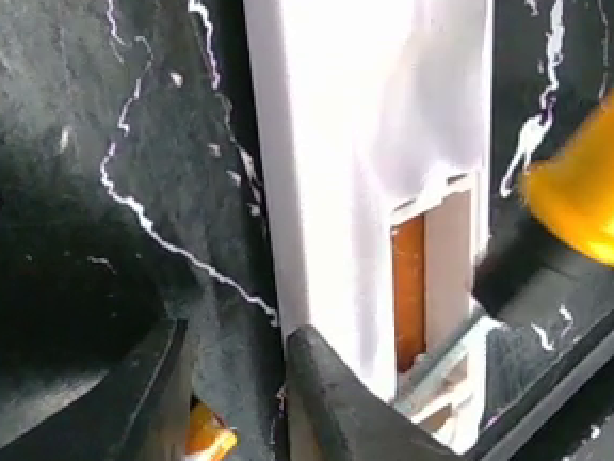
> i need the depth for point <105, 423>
9.3 centimetres.
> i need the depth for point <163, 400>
12.0 centimetres.
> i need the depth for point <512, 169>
20.2 centimetres.
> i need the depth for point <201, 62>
13.5 centimetres.
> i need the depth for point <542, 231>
12.0 centimetres.
